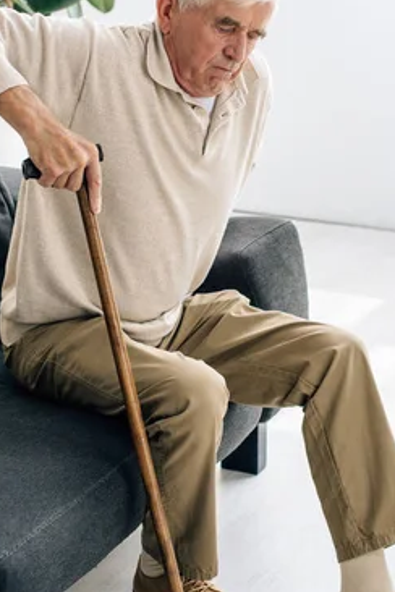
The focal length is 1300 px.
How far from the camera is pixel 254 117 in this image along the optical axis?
7.57 ft

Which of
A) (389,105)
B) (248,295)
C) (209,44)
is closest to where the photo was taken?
(209,44)

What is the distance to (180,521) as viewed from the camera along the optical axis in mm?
2061

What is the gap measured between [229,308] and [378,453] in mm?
398

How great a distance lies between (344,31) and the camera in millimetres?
4647

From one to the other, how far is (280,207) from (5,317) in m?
2.82

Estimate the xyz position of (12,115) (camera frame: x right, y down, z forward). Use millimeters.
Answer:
(-272, -265, 1907)

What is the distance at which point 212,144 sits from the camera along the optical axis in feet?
7.29

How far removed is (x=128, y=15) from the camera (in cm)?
502

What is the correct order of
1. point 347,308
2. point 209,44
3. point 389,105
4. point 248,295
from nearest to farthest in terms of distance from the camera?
point 209,44 < point 248,295 < point 347,308 < point 389,105

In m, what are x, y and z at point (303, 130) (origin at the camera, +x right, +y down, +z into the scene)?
(0.40, -0.62, 4.82)

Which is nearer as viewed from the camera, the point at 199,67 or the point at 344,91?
the point at 199,67

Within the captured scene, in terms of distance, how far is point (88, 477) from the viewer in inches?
76.8

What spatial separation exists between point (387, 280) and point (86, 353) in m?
2.19

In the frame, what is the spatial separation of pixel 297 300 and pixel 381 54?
2229 millimetres

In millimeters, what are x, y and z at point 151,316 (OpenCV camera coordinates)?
(-79, 34, 2222)

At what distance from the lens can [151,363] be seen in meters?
2.08

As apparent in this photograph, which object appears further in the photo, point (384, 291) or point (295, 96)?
point (295, 96)

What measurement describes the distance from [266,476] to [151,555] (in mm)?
661

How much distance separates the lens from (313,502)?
2.68m

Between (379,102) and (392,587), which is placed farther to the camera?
(379,102)

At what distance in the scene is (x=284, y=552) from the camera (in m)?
2.47

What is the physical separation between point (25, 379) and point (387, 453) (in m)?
0.61
